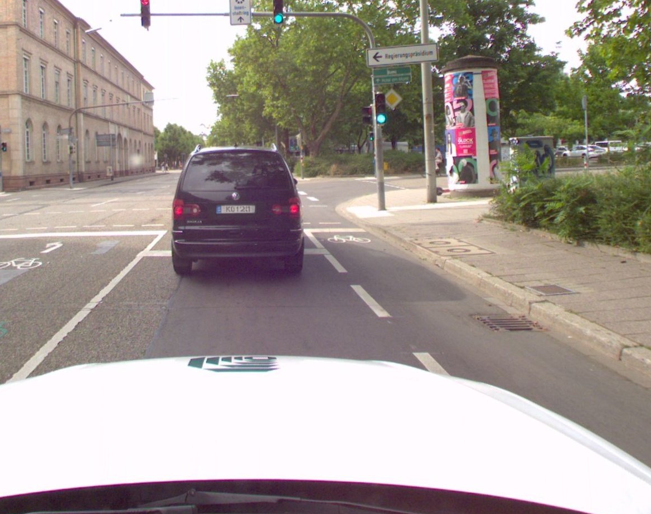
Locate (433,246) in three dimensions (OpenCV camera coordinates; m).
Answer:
(1.59, -0.21, 9.00)

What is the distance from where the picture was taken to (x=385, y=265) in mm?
8111

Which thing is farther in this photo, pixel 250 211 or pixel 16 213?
pixel 16 213

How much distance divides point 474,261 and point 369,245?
2231mm

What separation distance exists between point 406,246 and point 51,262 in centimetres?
582

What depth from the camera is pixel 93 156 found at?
44813 mm

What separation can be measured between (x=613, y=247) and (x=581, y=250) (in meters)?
0.38

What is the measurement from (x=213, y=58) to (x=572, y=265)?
180 feet

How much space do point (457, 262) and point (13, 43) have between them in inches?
1227

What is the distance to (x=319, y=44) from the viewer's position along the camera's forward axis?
103 ft

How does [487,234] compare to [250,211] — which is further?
[487,234]

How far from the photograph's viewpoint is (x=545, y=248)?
335 inches

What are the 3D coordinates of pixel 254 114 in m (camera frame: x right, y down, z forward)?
(-7.50, -14.71, 55.13)

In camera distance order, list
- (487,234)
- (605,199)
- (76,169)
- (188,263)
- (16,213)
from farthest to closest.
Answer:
(76,169) → (16,213) → (487,234) → (605,199) → (188,263)

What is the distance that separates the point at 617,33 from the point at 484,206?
4766 mm

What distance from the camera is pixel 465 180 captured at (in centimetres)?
1699

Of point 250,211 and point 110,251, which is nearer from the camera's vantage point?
point 250,211

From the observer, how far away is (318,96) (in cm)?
3727

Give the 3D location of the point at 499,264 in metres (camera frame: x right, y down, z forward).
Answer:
(2.13, 0.03, 7.61)

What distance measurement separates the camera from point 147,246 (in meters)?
9.25

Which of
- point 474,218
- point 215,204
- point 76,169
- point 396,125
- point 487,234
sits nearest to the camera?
point 215,204

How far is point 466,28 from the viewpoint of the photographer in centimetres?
3525

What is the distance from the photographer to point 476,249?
8.67 meters
